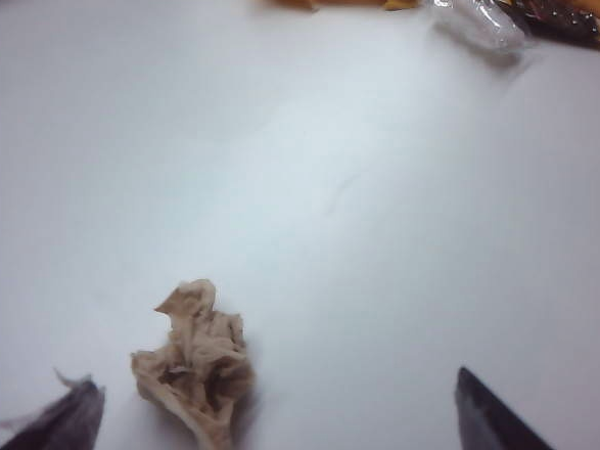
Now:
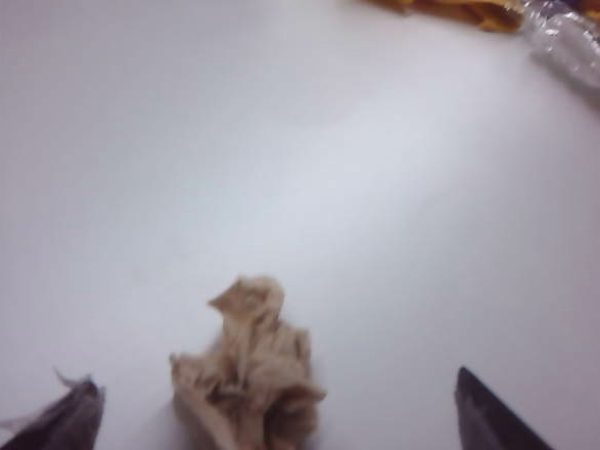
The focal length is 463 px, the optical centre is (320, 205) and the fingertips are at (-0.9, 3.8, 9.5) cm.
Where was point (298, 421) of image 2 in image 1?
[235, 382]
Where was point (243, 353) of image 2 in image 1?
[187, 341]
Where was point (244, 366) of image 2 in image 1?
[188, 350]
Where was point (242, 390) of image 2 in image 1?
[189, 367]
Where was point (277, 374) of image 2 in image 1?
[210, 352]
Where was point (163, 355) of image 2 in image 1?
[124, 353]
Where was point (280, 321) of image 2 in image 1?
[215, 312]
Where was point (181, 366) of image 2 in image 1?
[138, 360]
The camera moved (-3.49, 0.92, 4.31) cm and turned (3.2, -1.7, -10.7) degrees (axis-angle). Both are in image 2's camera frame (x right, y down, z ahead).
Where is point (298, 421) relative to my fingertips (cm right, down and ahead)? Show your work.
Same point in image 1: (235, 382)
Lens distortion: small
With the camera's turn undone = (235, 382) rotated by (-3.2, 1.7, 10.7) degrees = (213, 393)
Shift in x = 213 − 298 = -85 px
Pixels from centre = 213 − 320 = -107 px
Depth = (focal length × move right − pixels from centre × move ahead) ÷ shift = (463 × (-3.49) − (-107) × 4.31) ÷ (-85) = (-1615.87 − (-461.17)) ÷ (-85) = -1154.7 ÷ (-85) = 13.6 cm
Right of the camera = (x − centre x) × depth ÷ focal length = (298 − 320) × 13.6 ÷ 463 = -0.6 cm
Down from the camera = (y − centre y) × depth ÷ focal length = (421 − 205) × 13.6 ÷ 463 = 6.3 cm
Offset = (right, down, depth) − fingertips = (-0.6, 6.3, 13.6) − (-0.9, 3.8, 9.5) = (0.3, 2.5, 4.1) cm
Between the fingers? no
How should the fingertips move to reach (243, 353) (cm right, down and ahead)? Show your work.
Same point in image 1: (187, 341)
Lens distortion: small
With the camera's turn undone = (187, 341) rotated by (-3.2, 1.7, 10.7) degrees = (174, 342)
Shift in x = 174 − 243 = -69 px
Pixels from centre = 174 − 320 = -146 px
Depth = (focal length × move right − pixels from centre × move ahead) ÷ shift = (463 × (-3.49) − (-146) × 4.31) ÷ (-69) = (-1615.87 − (-629.26)) ÷ (-69) = -986.61 ÷ (-69) = 14.3 cm
Right of the camera = (x − centre x) × depth ÷ focal length = (243 − 320) × 14.3 ÷ 463 = -2.4 cm
Down from the camera = (y − centre y) × depth ÷ focal length = (353 − 205) × 14.3 ÷ 463 = 4.6 cm
Offset = (right, down, depth) − fingertips = (-2.4, 4.6, 14.3) − (-0.9, 3.8, 9.5) = (-1.5, 0.8, 4.8) cm
Between the fingers? no
